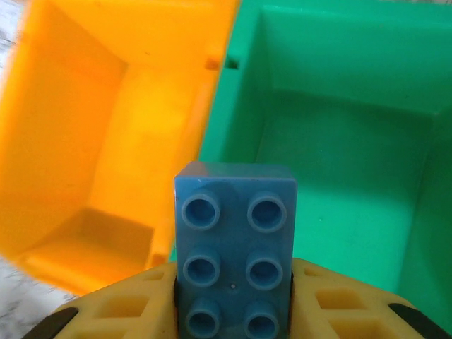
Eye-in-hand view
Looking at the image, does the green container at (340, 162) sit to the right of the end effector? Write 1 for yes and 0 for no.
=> 1
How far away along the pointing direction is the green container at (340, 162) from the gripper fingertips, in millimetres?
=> 88 millimetres
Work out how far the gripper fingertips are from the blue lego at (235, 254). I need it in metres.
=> 0.028 metres
